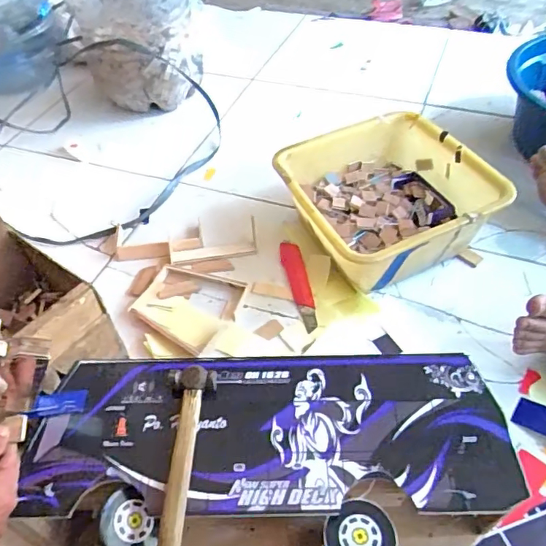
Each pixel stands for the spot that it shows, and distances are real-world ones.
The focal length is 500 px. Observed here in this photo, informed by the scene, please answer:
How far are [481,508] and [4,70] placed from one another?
1277 mm

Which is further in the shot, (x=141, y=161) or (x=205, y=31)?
(x=205, y=31)

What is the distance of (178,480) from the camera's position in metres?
0.447

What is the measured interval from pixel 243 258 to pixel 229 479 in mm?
400

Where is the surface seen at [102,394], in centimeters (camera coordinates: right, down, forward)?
(-17.3, 12.4, 51.1)

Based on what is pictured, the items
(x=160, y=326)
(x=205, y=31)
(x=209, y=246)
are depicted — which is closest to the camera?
(x=160, y=326)

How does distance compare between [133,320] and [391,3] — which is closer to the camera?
[133,320]

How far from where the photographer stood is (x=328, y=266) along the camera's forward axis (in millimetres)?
752

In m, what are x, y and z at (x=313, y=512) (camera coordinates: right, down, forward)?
(0.035, 0.204, 0.428)

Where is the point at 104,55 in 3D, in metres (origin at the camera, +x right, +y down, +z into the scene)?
(-0.334, -0.431, 0.994)

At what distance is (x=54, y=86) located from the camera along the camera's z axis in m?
1.150

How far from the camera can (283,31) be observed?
1373mm

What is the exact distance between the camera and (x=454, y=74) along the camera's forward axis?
3.515ft

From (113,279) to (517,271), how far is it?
613mm

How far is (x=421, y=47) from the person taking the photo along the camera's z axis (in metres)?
1.161

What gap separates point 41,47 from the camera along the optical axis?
117.4 cm

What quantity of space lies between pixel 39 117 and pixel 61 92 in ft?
0.295

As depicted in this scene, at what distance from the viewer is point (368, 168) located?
32.73 inches

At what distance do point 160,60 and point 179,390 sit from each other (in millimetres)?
733

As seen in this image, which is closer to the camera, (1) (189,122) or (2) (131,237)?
(2) (131,237)

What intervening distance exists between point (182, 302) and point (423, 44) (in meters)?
0.861

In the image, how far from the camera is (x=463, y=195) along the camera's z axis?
2.449 feet

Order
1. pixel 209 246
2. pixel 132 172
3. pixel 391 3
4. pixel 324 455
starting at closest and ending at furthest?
pixel 324 455
pixel 209 246
pixel 132 172
pixel 391 3
